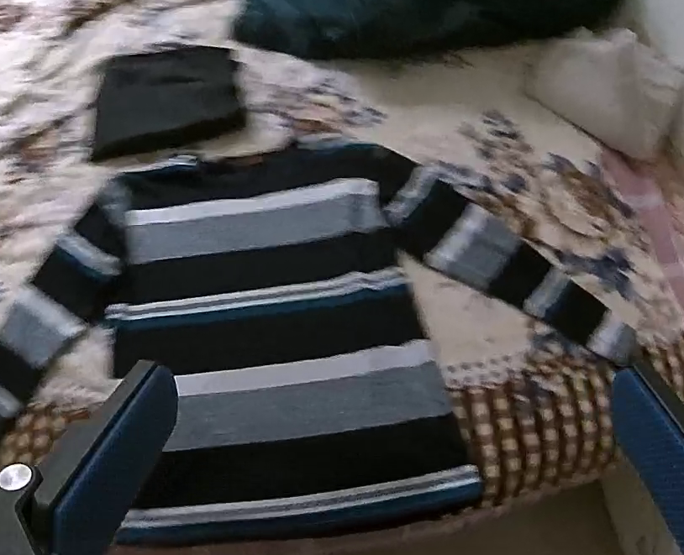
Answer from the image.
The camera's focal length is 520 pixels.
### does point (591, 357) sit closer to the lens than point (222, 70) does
yes

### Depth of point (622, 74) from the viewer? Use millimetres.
726

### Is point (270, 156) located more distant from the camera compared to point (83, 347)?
yes

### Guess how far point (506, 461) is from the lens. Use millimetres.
599

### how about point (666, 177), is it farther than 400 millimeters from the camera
yes

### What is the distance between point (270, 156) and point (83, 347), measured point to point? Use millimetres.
414

